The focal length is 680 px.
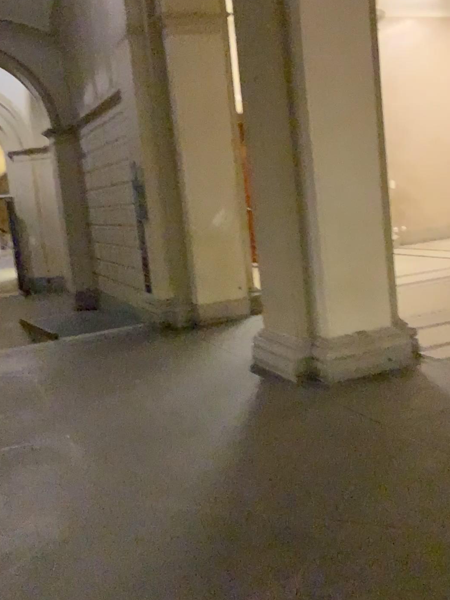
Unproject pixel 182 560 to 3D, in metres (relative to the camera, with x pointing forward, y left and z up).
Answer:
(2.66, 0.16, -0.99)

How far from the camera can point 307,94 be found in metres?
4.60

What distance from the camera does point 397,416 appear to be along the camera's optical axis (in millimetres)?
3966

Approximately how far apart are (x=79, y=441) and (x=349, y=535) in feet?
6.24

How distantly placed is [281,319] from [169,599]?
2.78m

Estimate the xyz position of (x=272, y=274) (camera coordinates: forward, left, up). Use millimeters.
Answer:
(4973, -347, 185)

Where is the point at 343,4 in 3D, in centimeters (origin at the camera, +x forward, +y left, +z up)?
(460, -81, 203)

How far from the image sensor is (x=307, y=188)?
4675 mm

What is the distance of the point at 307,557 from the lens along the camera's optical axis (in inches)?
102

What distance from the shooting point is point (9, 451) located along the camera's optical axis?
13.1ft

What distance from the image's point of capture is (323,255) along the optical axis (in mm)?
4746

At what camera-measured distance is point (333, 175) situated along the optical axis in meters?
4.70

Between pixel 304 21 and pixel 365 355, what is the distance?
92.0 inches

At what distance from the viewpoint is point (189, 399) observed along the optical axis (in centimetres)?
470

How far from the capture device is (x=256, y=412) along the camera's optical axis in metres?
4.31

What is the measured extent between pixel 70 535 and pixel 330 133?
3075 mm
